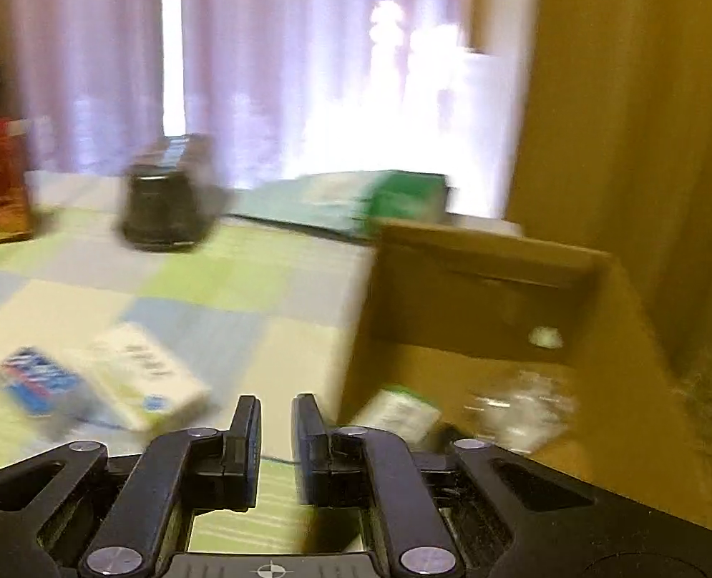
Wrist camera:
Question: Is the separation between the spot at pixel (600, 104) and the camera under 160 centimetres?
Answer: Yes.

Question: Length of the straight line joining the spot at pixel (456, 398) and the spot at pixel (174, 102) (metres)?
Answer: 1.383 metres.

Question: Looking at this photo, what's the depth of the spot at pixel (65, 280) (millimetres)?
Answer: 540 millimetres.

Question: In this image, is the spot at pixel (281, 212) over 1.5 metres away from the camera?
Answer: No.

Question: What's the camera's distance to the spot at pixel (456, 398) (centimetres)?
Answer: 45.8 centimetres.

